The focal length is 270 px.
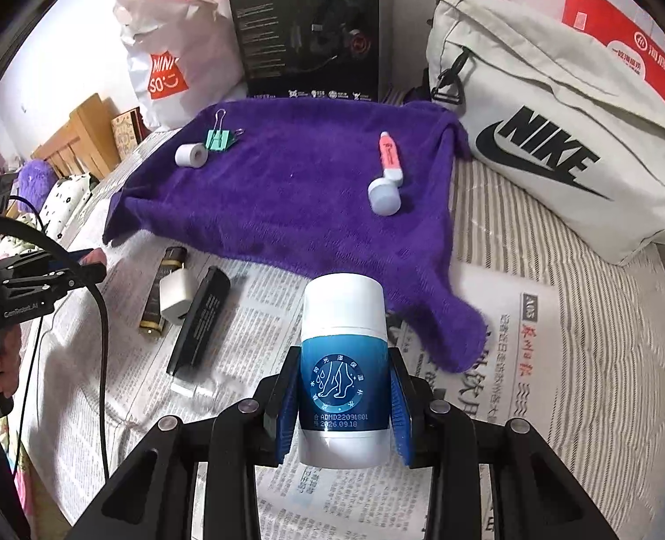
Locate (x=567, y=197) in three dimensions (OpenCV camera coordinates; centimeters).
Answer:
(21.4, -7.1, 17.4)

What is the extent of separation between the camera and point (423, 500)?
10.0cm

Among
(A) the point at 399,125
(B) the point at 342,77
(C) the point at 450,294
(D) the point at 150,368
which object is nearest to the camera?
(C) the point at 450,294

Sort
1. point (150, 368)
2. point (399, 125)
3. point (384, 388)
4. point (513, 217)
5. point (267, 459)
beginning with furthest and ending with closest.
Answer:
1. point (399, 125)
2. point (513, 217)
3. point (150, 368)
4. point (384, 388)
5. point (267, 459)

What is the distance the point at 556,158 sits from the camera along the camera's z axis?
0.16 m

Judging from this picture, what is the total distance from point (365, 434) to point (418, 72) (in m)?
0.46

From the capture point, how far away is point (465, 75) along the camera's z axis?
0.18 meters

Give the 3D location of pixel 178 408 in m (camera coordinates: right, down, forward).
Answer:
(-0.103, 0.089, 0.141)

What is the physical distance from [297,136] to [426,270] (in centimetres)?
23.6

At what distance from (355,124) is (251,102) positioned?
15.1cm

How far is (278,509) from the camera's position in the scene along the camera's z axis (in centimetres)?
10.0

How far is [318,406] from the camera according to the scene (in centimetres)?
8.7

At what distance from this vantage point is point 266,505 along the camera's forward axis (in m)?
0.10

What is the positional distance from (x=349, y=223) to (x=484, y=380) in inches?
5.76

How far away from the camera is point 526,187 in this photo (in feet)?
0.70

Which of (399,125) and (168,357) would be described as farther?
(399,125)

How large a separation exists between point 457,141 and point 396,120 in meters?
0.07

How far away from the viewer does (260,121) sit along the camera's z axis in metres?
0.31

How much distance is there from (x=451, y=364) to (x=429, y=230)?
0.263 ft

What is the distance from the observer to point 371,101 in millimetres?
324

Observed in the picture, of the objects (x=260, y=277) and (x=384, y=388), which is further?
(x=260, y=277)

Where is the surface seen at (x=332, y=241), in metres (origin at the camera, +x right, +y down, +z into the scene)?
(0.000, -0.016, 0.156)

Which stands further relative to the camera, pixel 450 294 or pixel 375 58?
pixel 375 58
